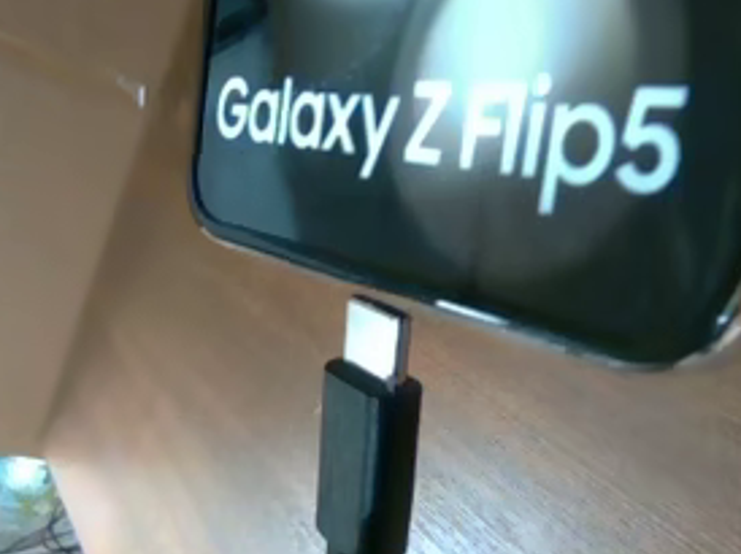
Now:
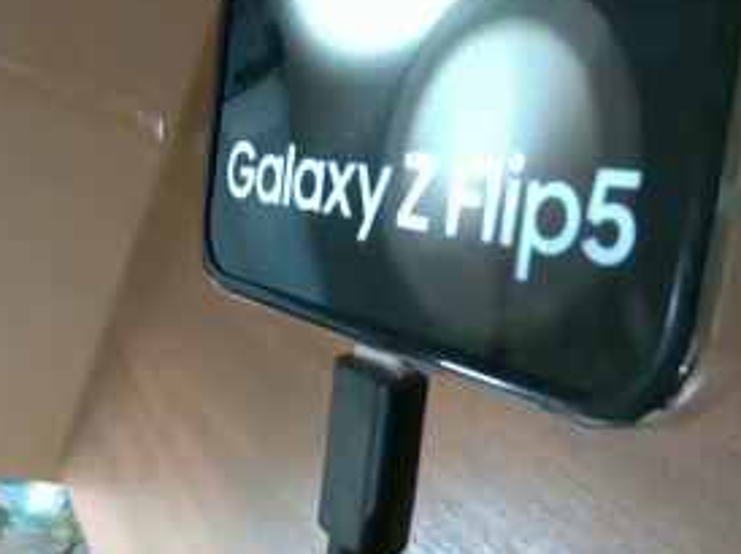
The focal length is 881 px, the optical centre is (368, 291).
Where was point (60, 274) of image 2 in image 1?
[40, 245]
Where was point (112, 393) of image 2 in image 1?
[94, 366]
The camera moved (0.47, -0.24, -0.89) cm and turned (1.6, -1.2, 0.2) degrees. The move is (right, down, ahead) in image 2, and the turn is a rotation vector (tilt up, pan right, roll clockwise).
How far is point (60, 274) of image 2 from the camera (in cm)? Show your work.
Match in image 1: (40, 245)
Lens distortion: small
Without the rotation = (40, 245) rotated by (-1.6, 1.2, -0.2) degrees = (61, 271)
Disparity in y = 271 - 274 = -3 px, too small to triangulate
Depth by eye ≈ 89.0 cm
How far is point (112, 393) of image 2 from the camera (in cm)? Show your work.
Match in image 1: (94, 366)
Lens distortion: small
Without the rotation = (94, 366) rotated by (-1.6, 1.2, -0.2) degrees = (114, 391)
Disparity in x = 114 - 112 = 2 px, too small to triangulate
Depth by eye ≈ 86.1 cm
